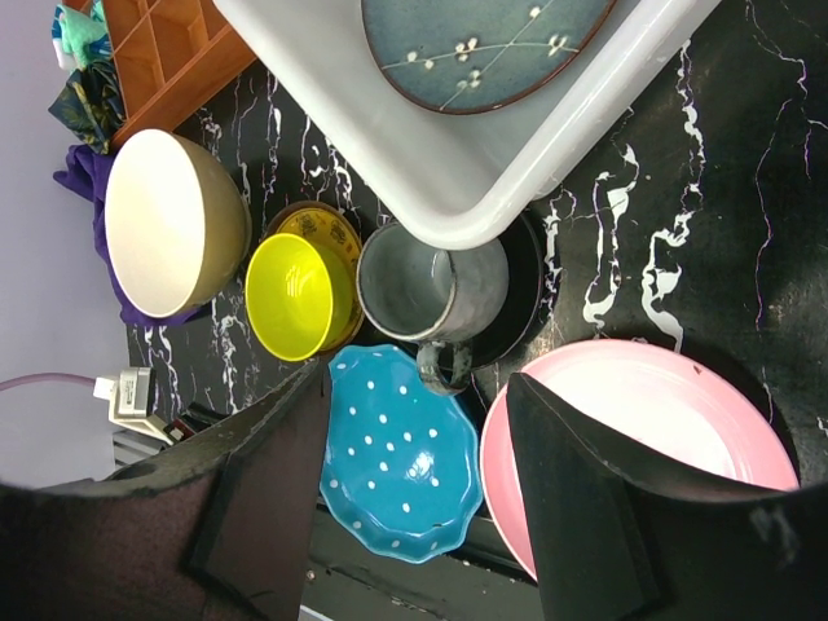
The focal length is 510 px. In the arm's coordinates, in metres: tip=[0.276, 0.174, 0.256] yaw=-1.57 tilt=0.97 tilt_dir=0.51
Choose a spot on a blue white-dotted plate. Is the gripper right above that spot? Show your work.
Blue white-dotted plate: pixel (401, 475)
Where the gripper would land: (621, 323)
Gap right in the image ≈ -0.184 m
Gap up in the image ≈ -0.146 m
Image right, in the arm's axes = (cos(yaw), sin(yaw)) = (cos(-1.57), sin(-1.57)) = (0.001, -1.000)
Image up, in the arm's axes = (-sin(yaw), cos(yaw)) = (1.000, 0.001)
Move = gap right * image right + gap up * image up = -0.184 * (0.001, -1.000) + (-0.146) * (1.000, 0.001) = (-0.146, 0.184) m
New position = tip + move = (0.276, 0.174) + (-0.146, 0.184) = (0.130, 0.358) m
Distance to move = sqrt((-0.146)^2 + 0.184^2) = 0.235 m
Lined up (within 0.02 m)? 0.235 >= 0.02, so no
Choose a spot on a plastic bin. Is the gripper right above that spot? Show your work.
Plastic bin: pixel (456, 177)
Where the gripper would land: (621, 323)
Gap right in the image ≈ -0.086 m
Gap up in the image ≈ 0.095 m
Image right, in the arm's axes = (cos(yaw), sin(yaw)) = (cos(-1.57), sin(-1.57)) = (0.001, -1.000)
Image up, in the arm's axes = (-sin(yaw), cos(yaw)) = (1.000, 0.001)
Move = gap right * image right + gap up * image up = -0.086 * (0.001, -1.000) + 0.095 * (1.000, 0.001) = (0.095, 0.086) m
New position = tip + move = (0.276, 0.174) + (0.095, 0.086) = (0.371, 0.260) m
Distance to move = sqrt(0.095^2 + 0.086^2) = 0.128 m
Lined up (within 0.02 m)? 0.128 >= 0.02, so no
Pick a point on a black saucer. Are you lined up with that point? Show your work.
Black saucer: pixel (510, 326)
Where the gripper would land: (621, 323)
Gap right in the image ≈ -0.072 m
Gap up in the image ≈ -0.005 m
Image right, in the arm's axes = (cos(yaw), sin(yaw)) = (cos(-1.57), sin(-1.57)) = (0.001, -1.000)
Image up, in the arm's axes = (-sin(yaw), cos(yaw)) = (1.000, 0.001)
Move = gap right * image right + gap up * image up = -0.072 * (0.001, -1.000) + (-0.005) * (1.000, 0.001) = (-0.005, 0.072) m
New position = tip + move = (0.276, 0.174) + (-0.005, 0.072) = (0.271, 0.246) m
Distance to move = sqrt((-0.005)^2 + 0.072^2) = 0.072 m
Lined up (within 0.02 m)? 0.072 >= 0.02, so no
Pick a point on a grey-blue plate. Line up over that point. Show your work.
Grey-blue plate: pixel (458, 57)
Where the gripper would land: (621, 323)
Gap right in the image ≈ -0.113 m
Gap up in the image ≈ 0.194 m
Image right, in the arm's axes = (cos(yaw), sin(yaw)) = (cos(-1.57), sin(-1.57)) = (0.001, -1.000)
Image up, in the arm's axes = (-sin(yaw), cos(yaw)) = (1.000, 0.001)
Move = gap right * image right + gap up * image up = -0.113 * (0.001, -1.000) + 0.194 * (1.000, 0.001) = (0.194, 0.113) m
New position = tip + move = (0.276, 0.174) + (0.194, 0.113) = (0.470, 0.287) m
Distance to move = sqrt(0.194^2 + 0.113^2) = 0.225 m
Already lined up (within 0.02 m)? 0.225 >= 0.02, so no
